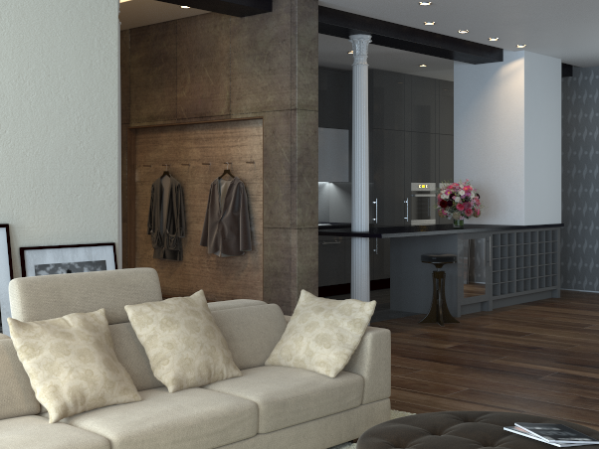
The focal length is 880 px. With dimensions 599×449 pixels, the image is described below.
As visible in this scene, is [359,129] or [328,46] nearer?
[359,129]

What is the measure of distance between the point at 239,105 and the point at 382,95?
173 inches

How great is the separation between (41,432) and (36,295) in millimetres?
753

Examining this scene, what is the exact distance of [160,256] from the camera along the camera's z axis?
345 inches

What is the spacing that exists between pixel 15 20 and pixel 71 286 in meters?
2.19

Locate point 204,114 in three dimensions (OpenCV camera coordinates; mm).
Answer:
(-882, -1025, 8218)

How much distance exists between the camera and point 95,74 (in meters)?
5.98

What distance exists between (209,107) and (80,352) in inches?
180

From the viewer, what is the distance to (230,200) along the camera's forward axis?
7996 mm

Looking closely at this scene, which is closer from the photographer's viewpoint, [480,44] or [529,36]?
[529,36]

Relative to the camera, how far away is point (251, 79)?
25.5ft

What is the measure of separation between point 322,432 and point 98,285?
4.33ft

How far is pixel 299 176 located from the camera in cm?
744

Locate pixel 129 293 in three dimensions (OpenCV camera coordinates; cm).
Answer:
(-84, 34, 442)

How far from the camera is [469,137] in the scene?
10.7 meters

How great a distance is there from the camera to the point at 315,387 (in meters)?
4.40

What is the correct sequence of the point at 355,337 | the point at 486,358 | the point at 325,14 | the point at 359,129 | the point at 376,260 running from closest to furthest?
the point at 355,337
the point at 486,358
the point at 325,14
the point at 359,129
the point at 376,260

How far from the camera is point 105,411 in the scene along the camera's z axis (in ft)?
12.6

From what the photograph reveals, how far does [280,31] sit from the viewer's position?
7.51 metres

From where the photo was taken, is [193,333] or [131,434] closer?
[131,434]

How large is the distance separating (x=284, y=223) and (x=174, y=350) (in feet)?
11.0

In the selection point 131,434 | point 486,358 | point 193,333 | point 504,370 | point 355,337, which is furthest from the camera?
point 486,358

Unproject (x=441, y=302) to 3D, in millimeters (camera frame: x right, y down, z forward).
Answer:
(1431, 786, 8882)
